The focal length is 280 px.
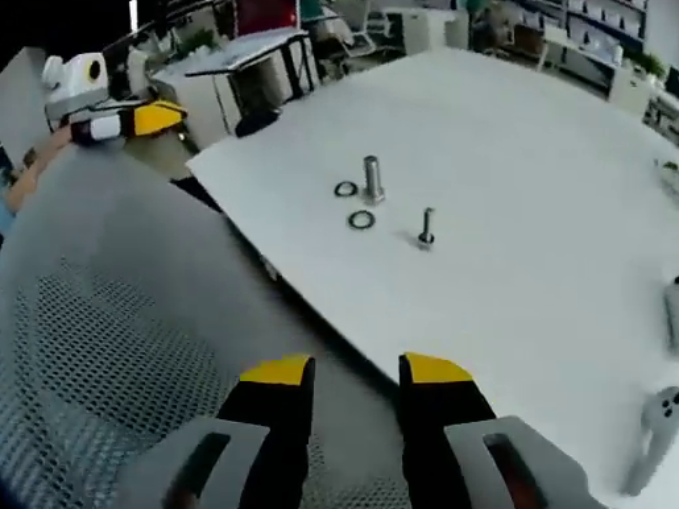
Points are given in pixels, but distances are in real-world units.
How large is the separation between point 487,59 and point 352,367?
3.825 feet

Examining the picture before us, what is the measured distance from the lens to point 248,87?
2.152 m

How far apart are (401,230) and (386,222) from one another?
23 millimetres

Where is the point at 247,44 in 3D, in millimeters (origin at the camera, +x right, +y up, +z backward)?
(-288, 634, -639)

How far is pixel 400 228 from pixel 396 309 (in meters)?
0.111

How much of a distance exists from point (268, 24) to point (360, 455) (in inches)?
38.94

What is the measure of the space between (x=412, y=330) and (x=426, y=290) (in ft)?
0.159

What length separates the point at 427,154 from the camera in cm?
43.2

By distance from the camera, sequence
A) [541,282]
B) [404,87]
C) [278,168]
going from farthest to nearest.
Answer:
[404,87] > [278,168] > [541,282]

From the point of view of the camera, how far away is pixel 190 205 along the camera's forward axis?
14.61 inches

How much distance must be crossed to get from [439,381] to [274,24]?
90.4 cm

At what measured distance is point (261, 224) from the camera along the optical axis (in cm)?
39.2

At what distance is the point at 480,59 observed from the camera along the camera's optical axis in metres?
0.790

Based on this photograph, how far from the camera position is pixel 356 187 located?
406mm

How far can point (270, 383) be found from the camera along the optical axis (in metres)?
0.086

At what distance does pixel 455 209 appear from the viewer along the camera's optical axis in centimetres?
35.2

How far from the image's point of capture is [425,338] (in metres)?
0.260

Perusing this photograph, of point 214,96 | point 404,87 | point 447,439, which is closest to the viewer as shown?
point 447,439

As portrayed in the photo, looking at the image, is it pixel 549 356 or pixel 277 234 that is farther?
pixel 277 234

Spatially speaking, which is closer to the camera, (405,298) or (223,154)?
(405,298)

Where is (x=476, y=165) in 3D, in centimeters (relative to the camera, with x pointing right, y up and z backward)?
(22.5, 14.3, -40.1)

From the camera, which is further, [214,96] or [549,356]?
[214,96]

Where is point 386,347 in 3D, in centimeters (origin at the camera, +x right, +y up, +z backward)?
(4.6, -9.2, -26.1)
